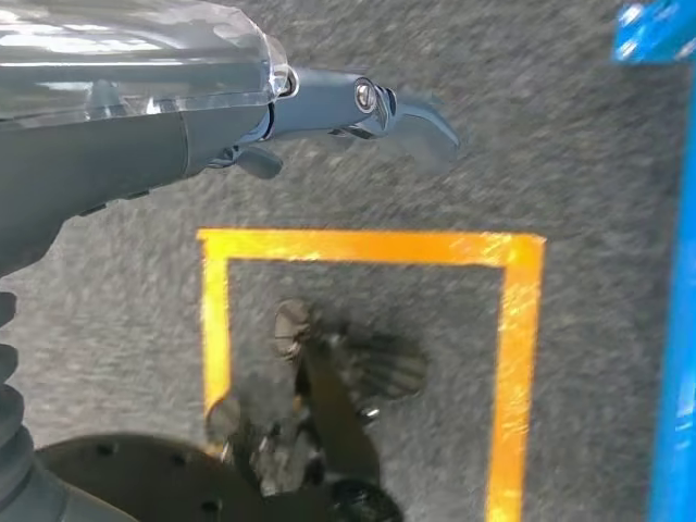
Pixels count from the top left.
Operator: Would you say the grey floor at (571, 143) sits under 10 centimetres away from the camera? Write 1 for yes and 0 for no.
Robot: 0
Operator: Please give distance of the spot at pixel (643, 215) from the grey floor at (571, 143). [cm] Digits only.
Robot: 5.1
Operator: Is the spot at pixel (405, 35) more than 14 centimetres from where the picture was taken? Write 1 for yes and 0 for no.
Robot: 1
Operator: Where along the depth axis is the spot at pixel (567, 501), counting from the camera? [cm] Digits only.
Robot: 26.9
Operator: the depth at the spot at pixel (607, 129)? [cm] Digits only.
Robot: 23.4
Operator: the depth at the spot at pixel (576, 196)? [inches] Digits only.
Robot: 9.5
